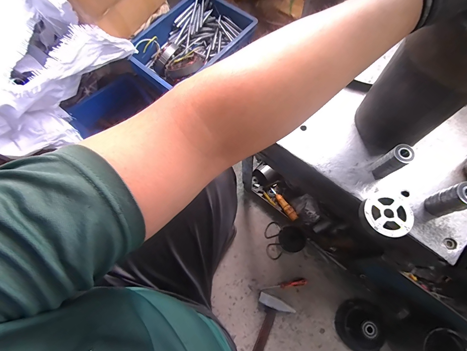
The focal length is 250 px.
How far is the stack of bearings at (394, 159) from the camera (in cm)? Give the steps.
Edges: (371, 173), (412, 148)
Real size across the view ≈ 8.4 cm
Apparent size = sqrt((412 - 371)^2 + (173 - 148)^2) = 48 px
Depth = focal length * real size / apparent size = 250 * 8.4 / 48 = 43.8 cm
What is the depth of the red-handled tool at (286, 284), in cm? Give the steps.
Edges: (261, 288), (307, 281)
Real size across the view ≈ 15.3 cm
Apparent size = sqrt((307 - 261)^2 + (288 - 281)^2) = 47 px
Depth = focal length * real size / apparent size = 250 * 15.3 / 47 = 81.4 cm
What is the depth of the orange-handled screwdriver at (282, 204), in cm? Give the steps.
Edges: (270, 187), (295, 220)
Real size across the view ≈ 14.4 cm
Apparent size = sqrt((295 - 270)^2 + (220 - 187)^2) = 41 px
Depth = focal length * real size / apparent size = 250 * 14.4 / 41 = 87.8 cm
